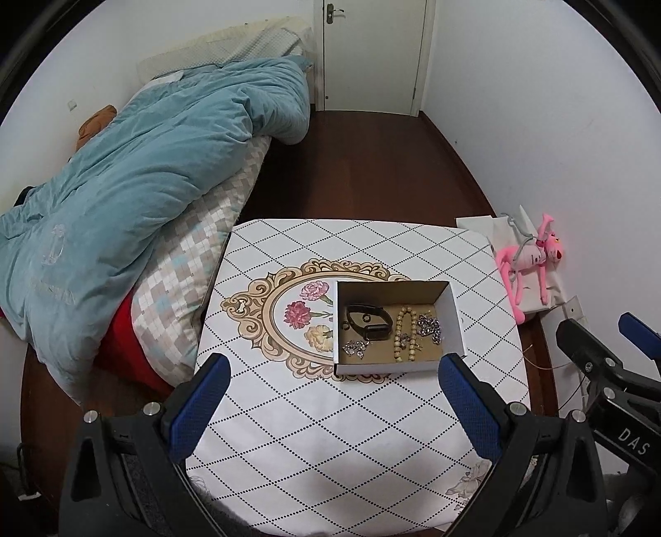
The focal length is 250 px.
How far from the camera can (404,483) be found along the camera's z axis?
26.1cm

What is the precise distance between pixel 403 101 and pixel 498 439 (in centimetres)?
241.1

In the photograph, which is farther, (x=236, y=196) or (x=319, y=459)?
(x=236, y=196)

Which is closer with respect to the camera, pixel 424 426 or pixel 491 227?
pixel 424 426

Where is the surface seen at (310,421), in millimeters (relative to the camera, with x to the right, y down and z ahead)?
(-31, 195, 315)

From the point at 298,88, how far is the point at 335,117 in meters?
0.849

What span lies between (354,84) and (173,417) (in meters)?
2.312

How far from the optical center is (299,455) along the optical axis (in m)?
0.287

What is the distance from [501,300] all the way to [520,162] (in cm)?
83.2

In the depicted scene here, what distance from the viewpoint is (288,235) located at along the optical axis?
0.489 m

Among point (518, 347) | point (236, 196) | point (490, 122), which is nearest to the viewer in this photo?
point (518, 347)

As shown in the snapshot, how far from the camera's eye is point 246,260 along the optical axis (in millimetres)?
458

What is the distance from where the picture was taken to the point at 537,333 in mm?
762

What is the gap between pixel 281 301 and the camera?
0.415m

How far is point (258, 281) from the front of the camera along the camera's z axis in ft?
1.421

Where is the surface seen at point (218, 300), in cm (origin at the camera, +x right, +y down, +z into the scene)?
(-20.0, 3.3, 41.2)

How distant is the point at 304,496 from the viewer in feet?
0.827

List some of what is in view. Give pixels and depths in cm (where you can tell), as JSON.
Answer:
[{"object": "silver chain", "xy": [430, 326]}, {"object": "pink plush toy", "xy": [533, 260], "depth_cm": 69.3}, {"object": "white cardboard box", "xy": [448, 314], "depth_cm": 35.3}, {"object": "white door", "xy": [372, 54]}, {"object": "beige bead string", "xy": [403, 336]}, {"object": "teal duvet", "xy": [124, 174]}]
